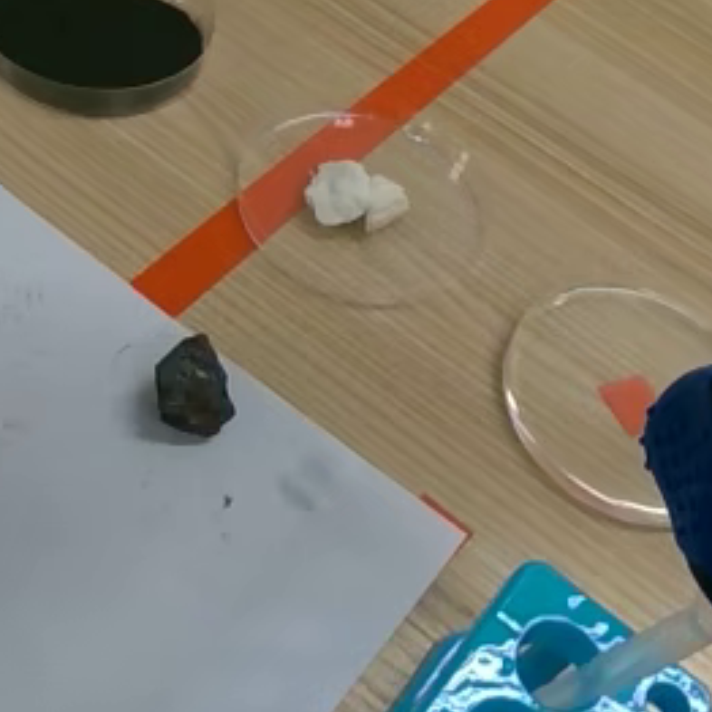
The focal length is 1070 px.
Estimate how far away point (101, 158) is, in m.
0.371
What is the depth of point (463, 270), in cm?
37.4
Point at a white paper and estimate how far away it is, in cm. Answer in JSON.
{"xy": [44, 631], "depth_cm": 27.8}
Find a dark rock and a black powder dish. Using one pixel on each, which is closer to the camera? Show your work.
Dark rock: at (194, 406), depth ≈ 30.9 cm
Black powder dish: at (93, 28), depth ≈ 40.1 cm
Comparison: 30.9 < 40.1
Closer: dark rock
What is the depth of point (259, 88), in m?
0.405
